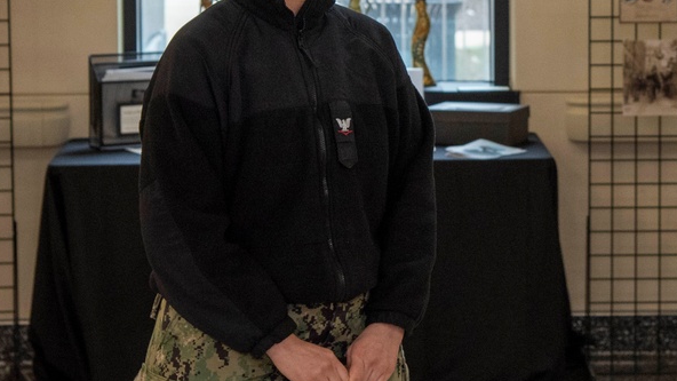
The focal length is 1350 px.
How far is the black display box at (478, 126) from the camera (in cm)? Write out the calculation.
Edge pixels: (433, 123), (528, 124)
Physical span: about 31.9 cm
Apparent span = sqrt((528 - 433)^2 + (124 - 123)^2) = 95 px
Depth = focal length * physical span / apparent span = 1350 * 31.9 / 95 = 453.3 cm
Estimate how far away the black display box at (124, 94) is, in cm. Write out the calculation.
Edge pixels: (124, 53), (124, 145)
Physical span: about 30.4 cm
Apparent span = 145 - 53 = 92 px
Depth = focal length * physical span / apparent span = 1350 * 30.4 / 92 = 446.1 cm
